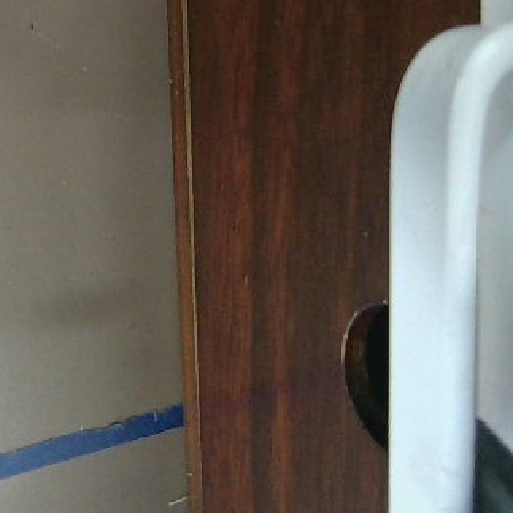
I need to line up with the handle at (x=472, y=264). How far sideways?
A. left by 3.8 cm
B. right by 3.8 cm
Answer: B. right by 3.8 cm
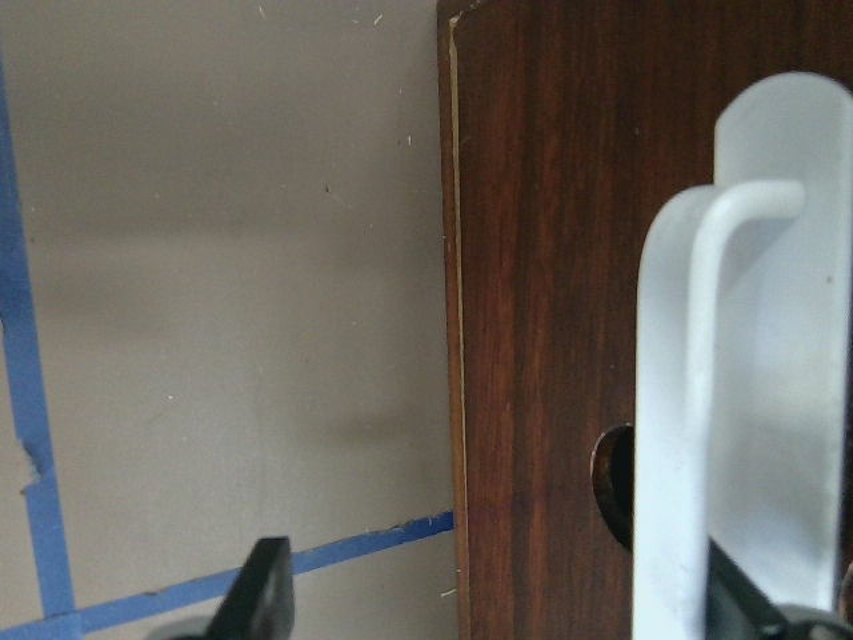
I need to line up with the drawer at (x=533, y=266). How far sideways?
A. right by 2.4 cm
B. left by 2.4 cm
Answer: A. right by 2.4 cm
